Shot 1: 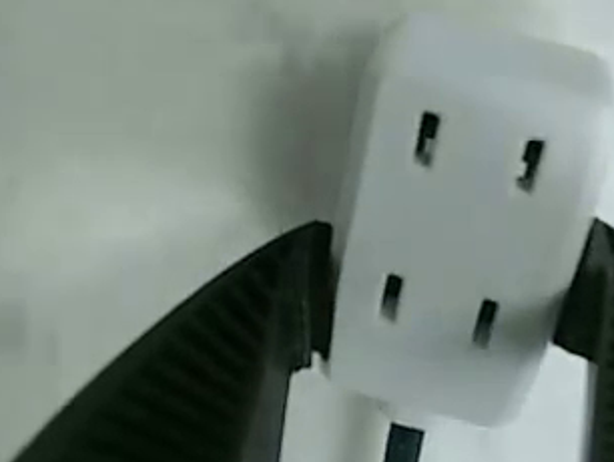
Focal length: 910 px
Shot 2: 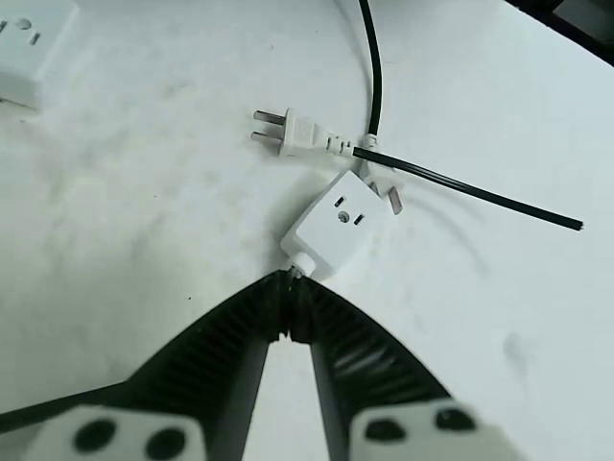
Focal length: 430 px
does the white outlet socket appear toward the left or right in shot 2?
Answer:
left
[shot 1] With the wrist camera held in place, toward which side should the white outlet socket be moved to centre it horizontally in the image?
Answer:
left
